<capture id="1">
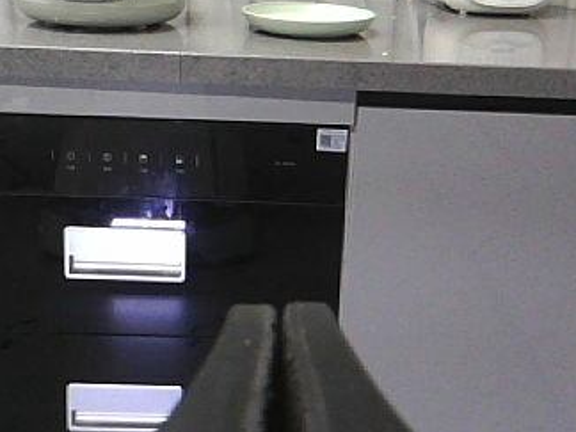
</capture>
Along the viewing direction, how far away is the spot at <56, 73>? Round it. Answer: 112 cm, roughly.
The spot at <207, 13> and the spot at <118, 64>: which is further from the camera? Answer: The spot at <207, 13>, I'd say.
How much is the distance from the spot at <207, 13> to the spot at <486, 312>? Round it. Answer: ~65 cm
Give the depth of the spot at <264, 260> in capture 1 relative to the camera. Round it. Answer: The depth is 122 cm.
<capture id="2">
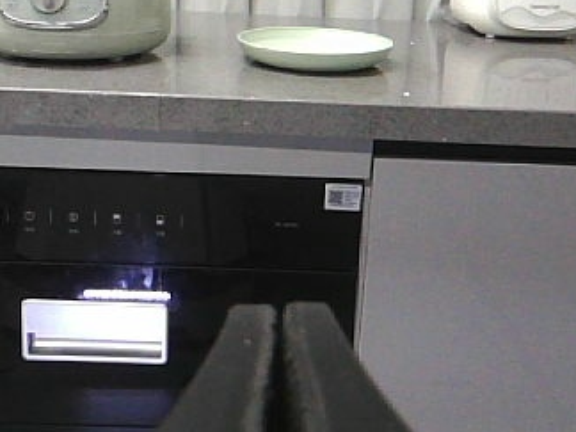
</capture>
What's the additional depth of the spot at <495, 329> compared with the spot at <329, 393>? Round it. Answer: 93 cm behind.
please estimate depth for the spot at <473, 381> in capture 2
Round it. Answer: 104 cm, roughly.
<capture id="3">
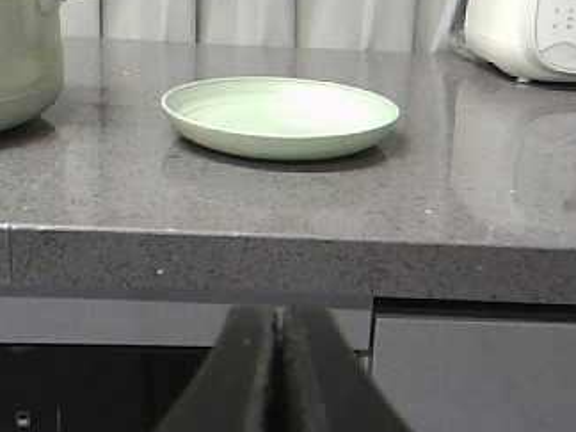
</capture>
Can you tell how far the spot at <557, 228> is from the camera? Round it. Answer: Roughly 58 cm from the viewpoint.
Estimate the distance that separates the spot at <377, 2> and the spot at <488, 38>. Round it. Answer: Looks like 18 cm.
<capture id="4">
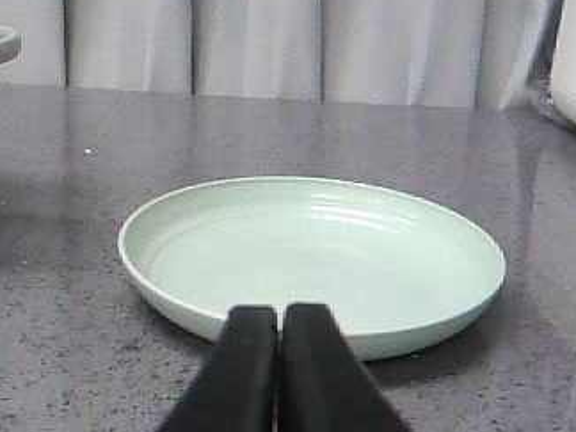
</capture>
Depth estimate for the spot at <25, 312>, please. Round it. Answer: 44 cm.
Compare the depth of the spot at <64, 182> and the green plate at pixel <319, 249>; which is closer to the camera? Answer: The green plate at pixel <319, 249>, it seems.
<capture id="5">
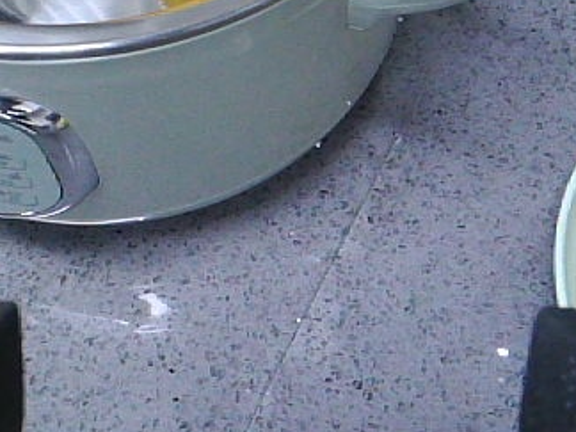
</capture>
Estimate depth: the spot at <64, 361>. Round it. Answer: The camera is 34 cm from the spot at <64, 361>.
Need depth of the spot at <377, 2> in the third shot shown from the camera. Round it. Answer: It's 112 cm away.
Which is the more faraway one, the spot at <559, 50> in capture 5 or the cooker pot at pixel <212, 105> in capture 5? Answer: The spot at <559, 50> in capture 5 lies farther out.
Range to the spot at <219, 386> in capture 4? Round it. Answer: The depth is 9 cm.
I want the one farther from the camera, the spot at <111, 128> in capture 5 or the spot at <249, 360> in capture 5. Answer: Looks like the spot at <249, 360> in capture 5.
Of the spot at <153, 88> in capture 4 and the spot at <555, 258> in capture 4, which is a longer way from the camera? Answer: The spot at <153, 88> in capture 4, I'd say.
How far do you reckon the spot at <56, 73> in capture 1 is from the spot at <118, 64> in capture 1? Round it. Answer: Close to 8 cm.
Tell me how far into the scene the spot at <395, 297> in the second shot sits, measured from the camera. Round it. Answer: The depth is 100 cm.
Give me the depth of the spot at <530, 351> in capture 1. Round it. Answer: About 126 cm.
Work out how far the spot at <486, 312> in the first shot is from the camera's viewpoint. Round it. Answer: Its depth is about 124 cm.
